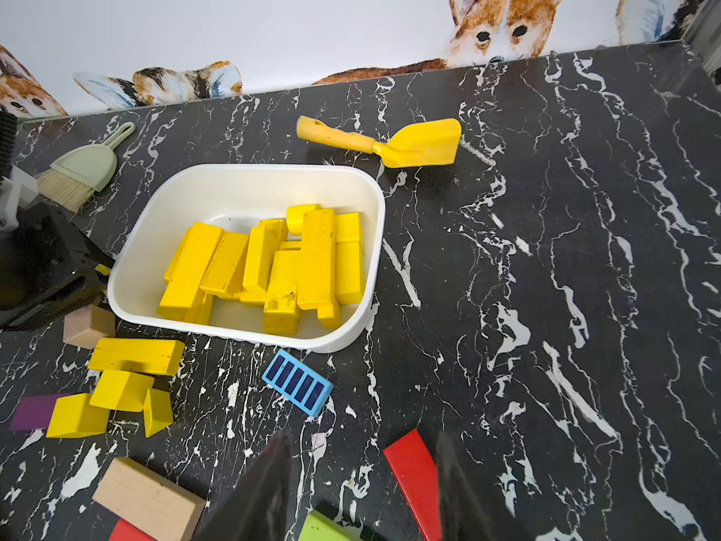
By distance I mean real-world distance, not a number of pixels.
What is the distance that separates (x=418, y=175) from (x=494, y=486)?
28.7 centimetres

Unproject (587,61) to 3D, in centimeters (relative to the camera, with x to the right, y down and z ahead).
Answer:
(29.3, -25.2, 39.1)

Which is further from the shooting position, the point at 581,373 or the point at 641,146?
the point at 641,146

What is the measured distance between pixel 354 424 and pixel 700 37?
0.60m

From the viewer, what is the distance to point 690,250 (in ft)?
0.87

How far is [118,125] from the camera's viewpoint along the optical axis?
50.6 cm

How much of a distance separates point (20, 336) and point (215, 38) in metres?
0.44

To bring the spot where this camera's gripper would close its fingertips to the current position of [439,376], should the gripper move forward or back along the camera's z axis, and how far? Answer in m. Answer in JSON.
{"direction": "forward", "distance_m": 0.162}

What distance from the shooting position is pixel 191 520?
0.23 metres

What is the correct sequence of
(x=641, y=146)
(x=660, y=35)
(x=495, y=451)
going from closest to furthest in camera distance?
(x=495, y=451) < (x=641, y=146) < (x=660, y=35)

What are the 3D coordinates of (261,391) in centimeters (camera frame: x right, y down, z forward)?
(-9.1, 10.3, 27.6)

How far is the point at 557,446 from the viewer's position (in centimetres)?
22.1

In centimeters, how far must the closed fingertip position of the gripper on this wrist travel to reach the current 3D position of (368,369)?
17.6

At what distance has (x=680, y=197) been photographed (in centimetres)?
28.9

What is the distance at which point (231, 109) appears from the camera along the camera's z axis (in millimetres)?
470

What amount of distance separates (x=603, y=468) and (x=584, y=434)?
2.1 cm

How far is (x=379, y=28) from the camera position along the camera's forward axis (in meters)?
0.43

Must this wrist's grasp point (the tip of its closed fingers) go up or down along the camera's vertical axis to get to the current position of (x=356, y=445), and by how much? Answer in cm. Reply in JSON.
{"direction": "down", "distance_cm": 8.1}

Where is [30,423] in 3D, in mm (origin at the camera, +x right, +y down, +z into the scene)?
(-309, 134, 285)

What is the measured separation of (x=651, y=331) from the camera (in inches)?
9.58

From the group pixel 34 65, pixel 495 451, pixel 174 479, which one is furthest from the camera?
pixel 34 65

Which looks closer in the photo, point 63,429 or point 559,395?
point 559,395

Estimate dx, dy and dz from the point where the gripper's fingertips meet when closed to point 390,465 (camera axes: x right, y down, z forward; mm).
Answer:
(20, 83, 128)

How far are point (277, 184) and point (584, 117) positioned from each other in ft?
1.18

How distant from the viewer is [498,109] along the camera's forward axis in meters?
0.38

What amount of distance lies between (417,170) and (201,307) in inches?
10.63

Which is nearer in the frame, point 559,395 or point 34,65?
point 559,395
